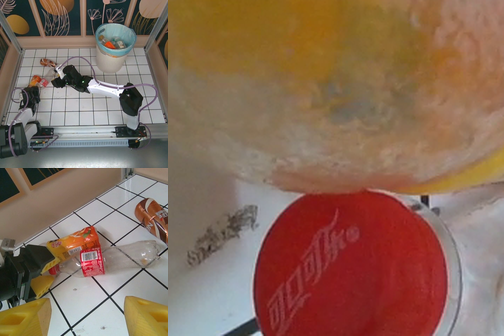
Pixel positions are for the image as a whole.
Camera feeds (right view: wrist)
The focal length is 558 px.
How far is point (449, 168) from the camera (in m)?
0.08
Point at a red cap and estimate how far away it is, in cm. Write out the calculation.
Location: (351, 283)
Endpoints: (254, 285), (448, 285)
Span in the image = 448 - 254 = 194 px
Physical span ≈ 3.1 cm
Distance = focal length · physical span / span in the image = 558 · 3.1 / 194 = 8.9 cm
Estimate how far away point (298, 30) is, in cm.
5.7
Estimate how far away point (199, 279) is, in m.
0.11
